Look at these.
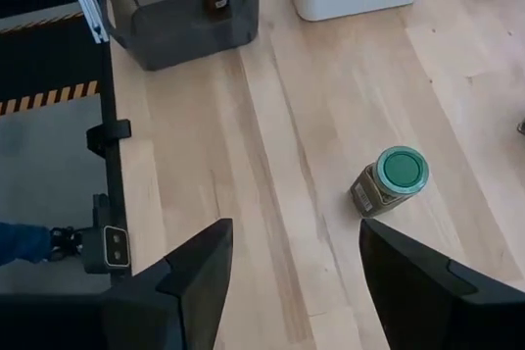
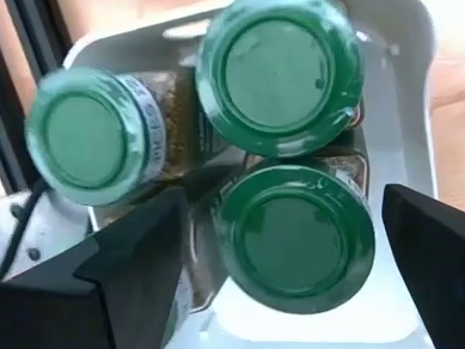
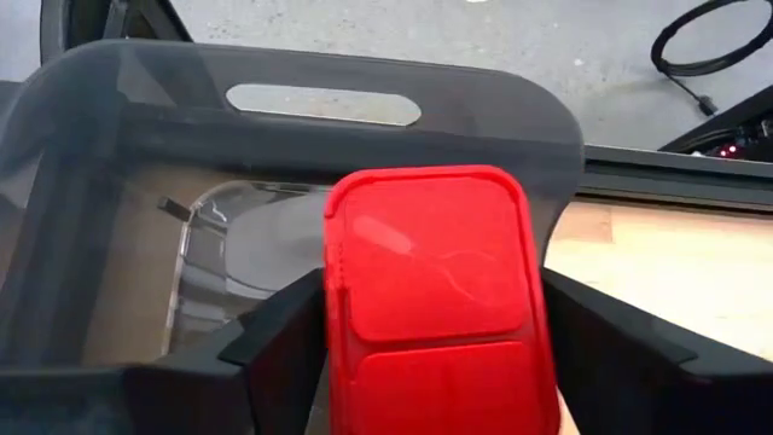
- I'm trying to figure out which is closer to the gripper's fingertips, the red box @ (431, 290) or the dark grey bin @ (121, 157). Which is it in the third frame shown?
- the red box
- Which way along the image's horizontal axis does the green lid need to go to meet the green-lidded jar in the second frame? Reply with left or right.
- left
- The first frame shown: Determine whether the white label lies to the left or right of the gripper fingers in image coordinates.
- right
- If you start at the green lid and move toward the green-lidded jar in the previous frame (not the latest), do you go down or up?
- down
